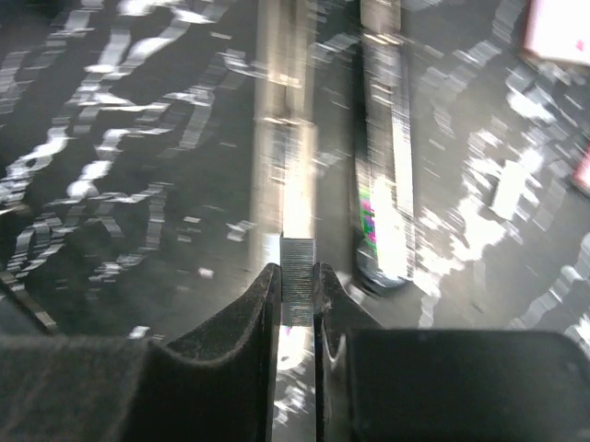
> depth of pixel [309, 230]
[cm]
It's 24.8 cm away.
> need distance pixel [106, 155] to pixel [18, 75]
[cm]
Straight line: 7.9 cm.
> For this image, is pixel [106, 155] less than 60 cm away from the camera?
Yes.
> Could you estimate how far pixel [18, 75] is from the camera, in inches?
Somewhere near 10.7 in.
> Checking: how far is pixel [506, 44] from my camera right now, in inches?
It's roughly 9.6 in from the lens.
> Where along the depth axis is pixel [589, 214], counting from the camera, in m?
That's 0.235 m.
